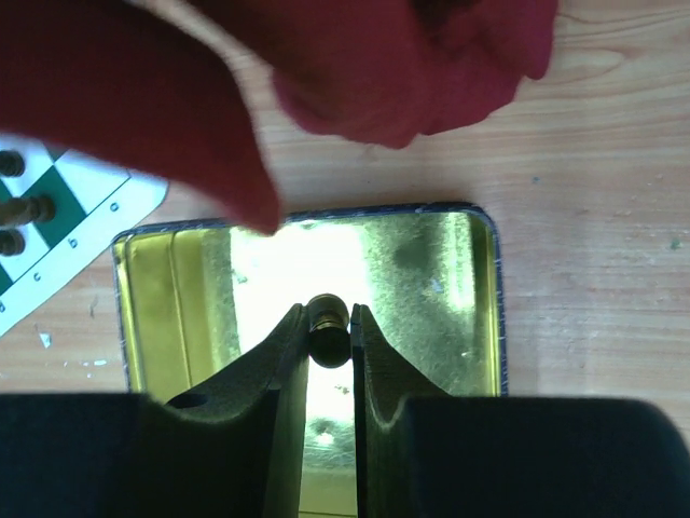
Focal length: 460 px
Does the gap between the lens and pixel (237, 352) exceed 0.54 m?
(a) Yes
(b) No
b
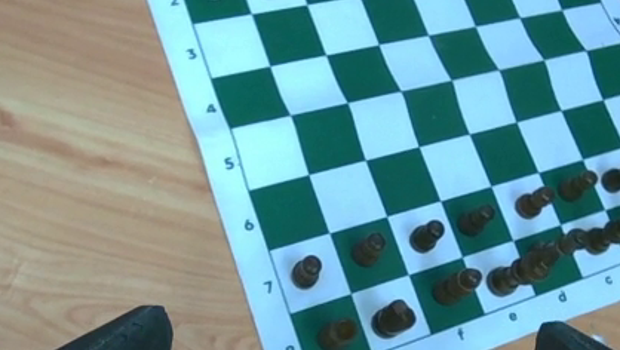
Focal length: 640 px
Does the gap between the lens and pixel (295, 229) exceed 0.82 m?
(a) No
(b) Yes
a
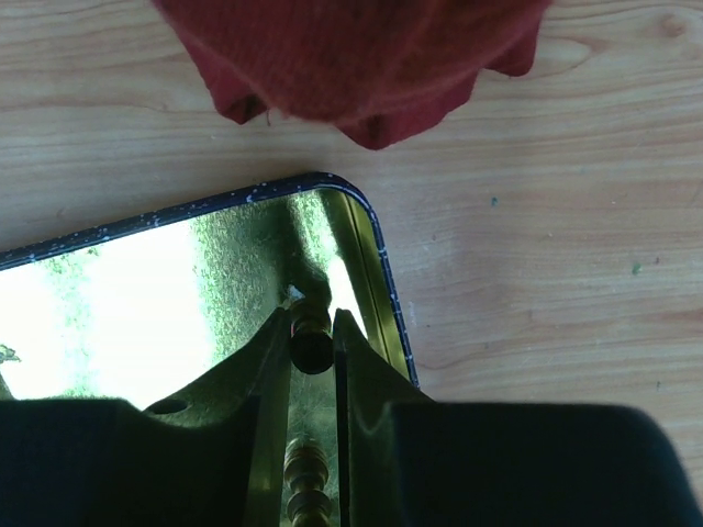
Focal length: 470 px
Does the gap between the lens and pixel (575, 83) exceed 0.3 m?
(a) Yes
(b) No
b
